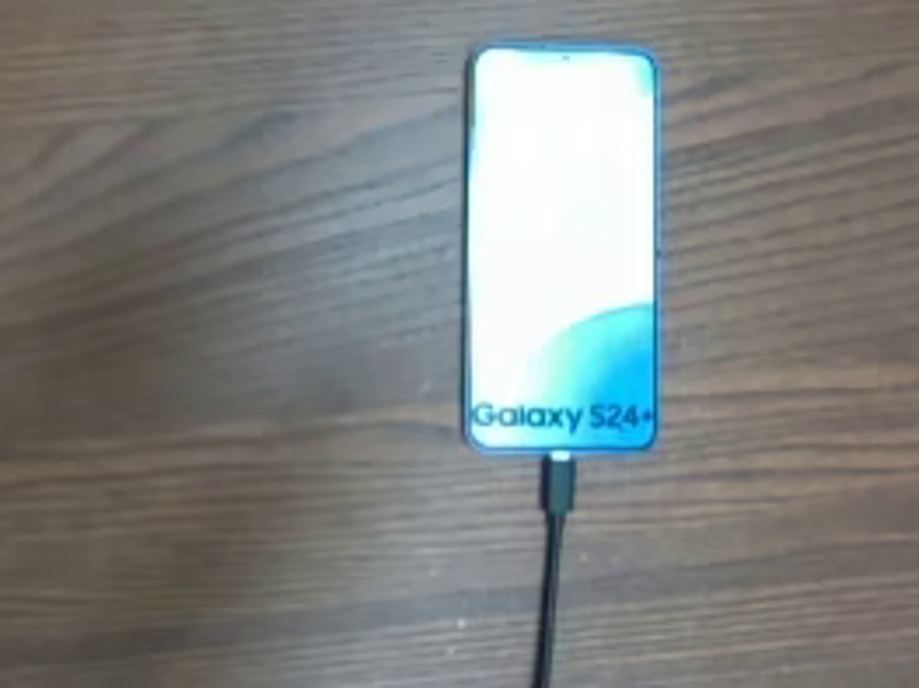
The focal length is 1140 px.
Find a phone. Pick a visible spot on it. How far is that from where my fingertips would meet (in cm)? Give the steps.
Where the fingertips would meet: pixel (365, 599), depth ≈ 9.5 cm
Phone: pixel (564, 96), depth ≈ 45.0 cm
Ahead = object depth - fingertip depth = 45.0 - 9.5 = 35.5 cm
Right of the fingertips ≈ 7.5 cm
Down from the fingertips ≈ -7.4 cm
Straight-line distance = √(ahead² + right² + down²) = √(35.5² + 7.5² + (-7.4)²) = 37.0 cm
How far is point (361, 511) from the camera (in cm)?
43.7
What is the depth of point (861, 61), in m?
0.469
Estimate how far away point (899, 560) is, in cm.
45.0
